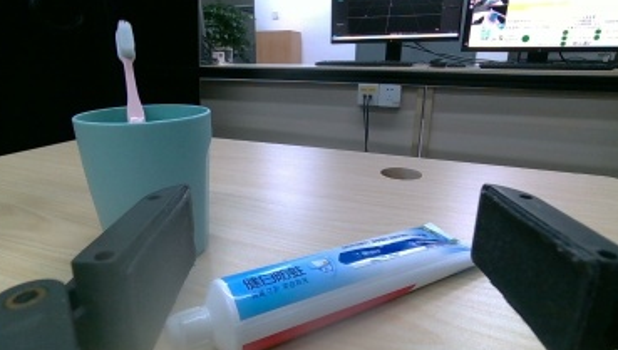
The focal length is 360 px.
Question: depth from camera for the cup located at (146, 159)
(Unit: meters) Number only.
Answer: 0.211

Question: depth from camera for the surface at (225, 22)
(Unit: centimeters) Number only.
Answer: 234.2

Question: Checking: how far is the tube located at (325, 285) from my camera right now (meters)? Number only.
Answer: 0.182

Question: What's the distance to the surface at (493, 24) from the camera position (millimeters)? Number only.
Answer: 1514

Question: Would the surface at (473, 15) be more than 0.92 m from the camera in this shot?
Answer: yes

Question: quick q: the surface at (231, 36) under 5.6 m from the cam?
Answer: yes

